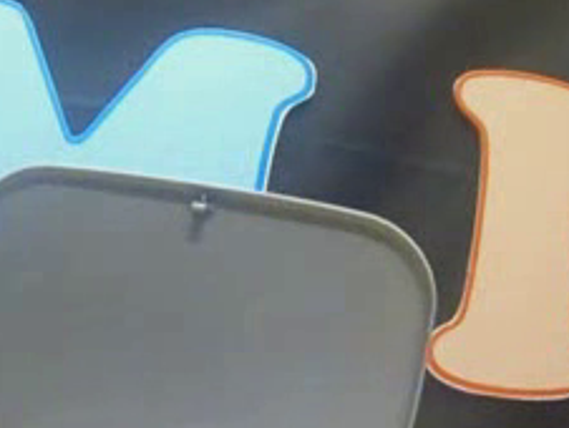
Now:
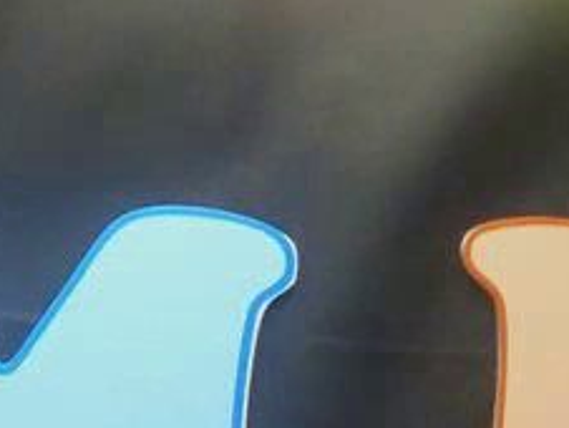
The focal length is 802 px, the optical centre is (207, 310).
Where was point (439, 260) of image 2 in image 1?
[435, 94]
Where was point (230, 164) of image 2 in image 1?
[267, 7]
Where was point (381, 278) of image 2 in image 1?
[384, 102]
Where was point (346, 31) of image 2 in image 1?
out of view
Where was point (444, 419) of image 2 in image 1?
[427, 221]
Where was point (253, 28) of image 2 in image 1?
out of view
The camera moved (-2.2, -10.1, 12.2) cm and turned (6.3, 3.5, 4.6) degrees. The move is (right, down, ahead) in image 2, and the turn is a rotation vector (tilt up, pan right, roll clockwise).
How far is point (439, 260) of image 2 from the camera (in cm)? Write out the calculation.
Same point in image 1: (435, 94)
Lens distortion: too large to triangulate
Depth by eye ≈ 51.3 cm
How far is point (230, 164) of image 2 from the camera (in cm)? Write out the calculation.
Same point in image 1: (267, 7)
Lens distortion: too large to triangulate
Depth by eye ≈ 51.3 cm
